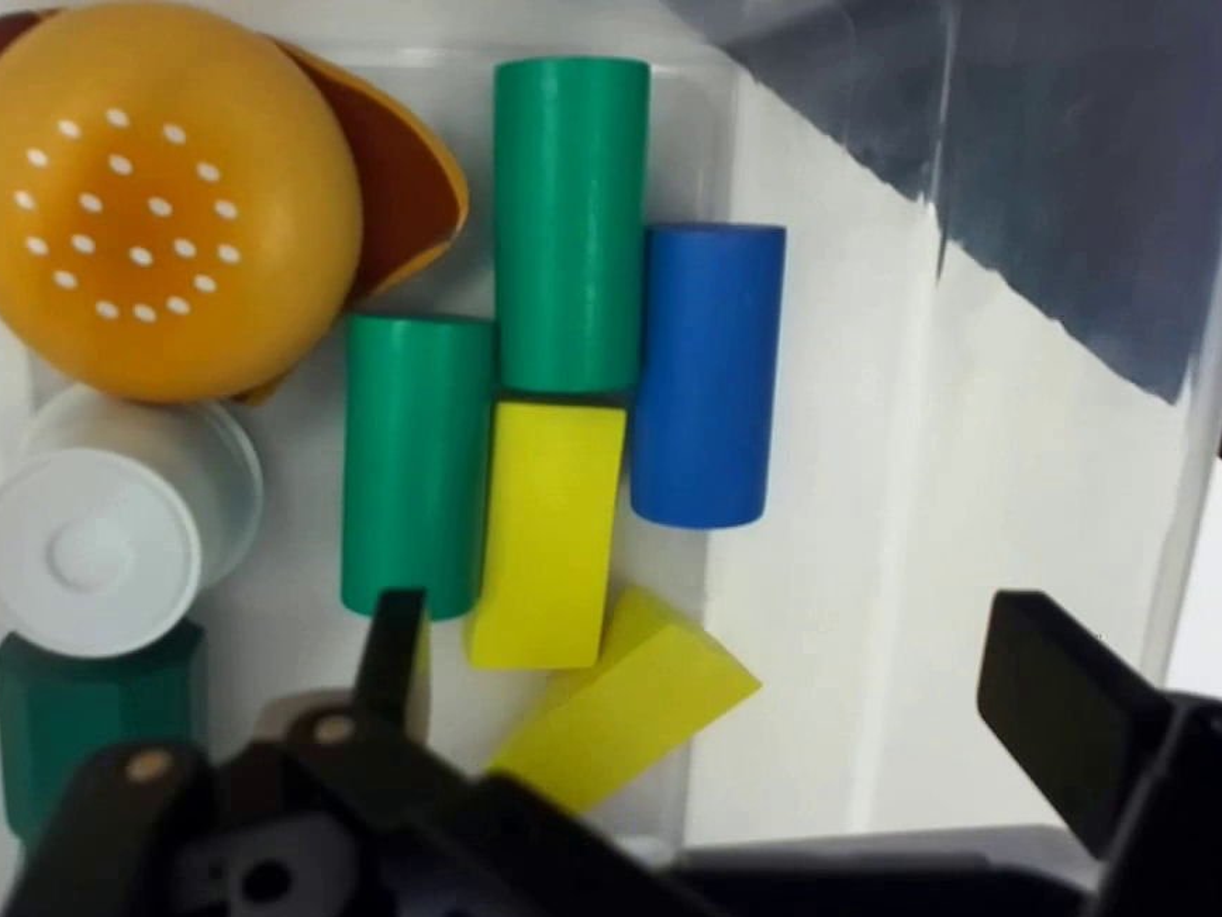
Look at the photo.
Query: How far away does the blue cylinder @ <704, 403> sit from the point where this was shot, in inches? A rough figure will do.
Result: Roughly 8 inches
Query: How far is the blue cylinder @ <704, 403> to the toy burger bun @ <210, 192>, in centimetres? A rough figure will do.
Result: Roughly 10 centimetres
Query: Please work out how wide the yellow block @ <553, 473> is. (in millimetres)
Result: Roughly 26 millimetres
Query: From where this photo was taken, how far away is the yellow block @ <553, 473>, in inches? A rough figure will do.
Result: Roughly 8 inches
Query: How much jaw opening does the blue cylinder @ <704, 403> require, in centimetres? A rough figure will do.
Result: Roughly 3 centimetres
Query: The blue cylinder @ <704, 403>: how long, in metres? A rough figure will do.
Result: Roughly 0.06 metres
